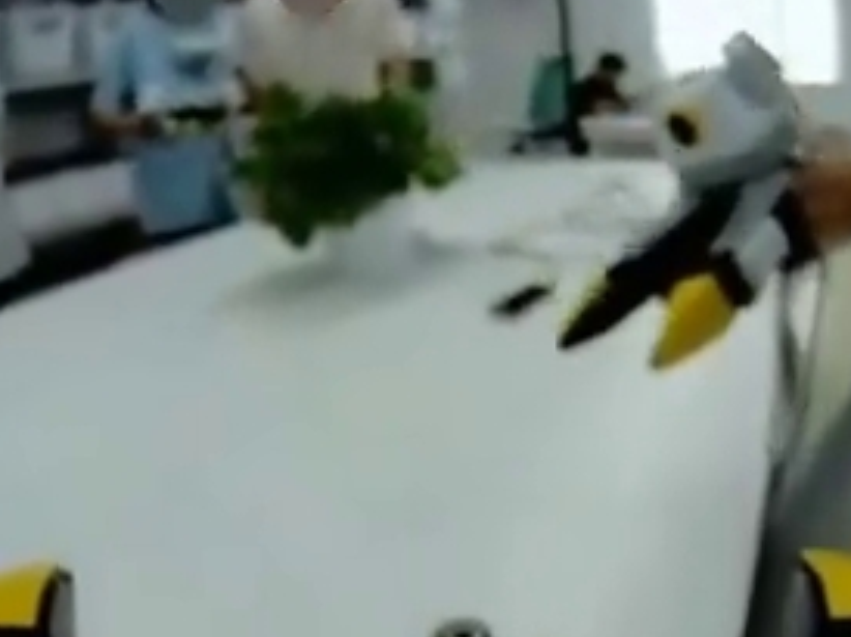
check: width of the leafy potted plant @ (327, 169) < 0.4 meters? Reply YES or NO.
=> YES
